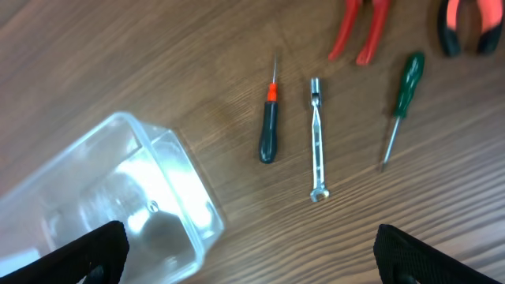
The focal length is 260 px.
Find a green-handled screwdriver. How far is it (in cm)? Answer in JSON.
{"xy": [414, 67], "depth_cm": 27.3}
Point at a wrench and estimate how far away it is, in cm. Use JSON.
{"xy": [319, 193], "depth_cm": 30.9}
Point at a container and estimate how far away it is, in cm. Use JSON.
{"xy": [121, 177], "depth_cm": 38.2}
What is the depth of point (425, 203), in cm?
28.1
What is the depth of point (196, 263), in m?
0.347
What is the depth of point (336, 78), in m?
0.310
